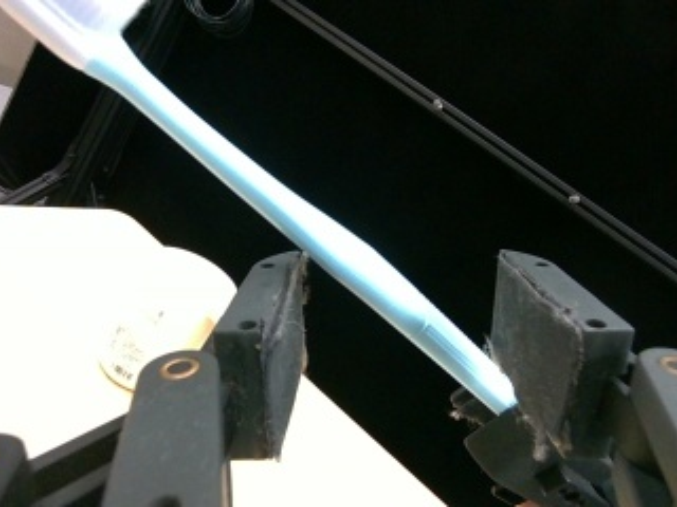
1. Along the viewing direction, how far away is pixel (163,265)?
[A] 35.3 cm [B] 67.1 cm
[A]
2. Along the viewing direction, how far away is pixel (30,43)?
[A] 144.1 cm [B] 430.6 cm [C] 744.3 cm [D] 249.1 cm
[A]
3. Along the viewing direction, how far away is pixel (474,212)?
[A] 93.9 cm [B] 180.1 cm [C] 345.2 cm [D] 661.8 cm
[A]
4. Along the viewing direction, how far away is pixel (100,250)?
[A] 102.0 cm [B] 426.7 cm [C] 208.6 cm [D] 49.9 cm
[D]
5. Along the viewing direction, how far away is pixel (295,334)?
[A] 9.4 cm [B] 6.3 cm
[A]
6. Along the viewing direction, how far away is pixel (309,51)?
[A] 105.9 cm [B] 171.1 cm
[A]
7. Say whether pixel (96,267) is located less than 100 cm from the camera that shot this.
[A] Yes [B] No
[A]
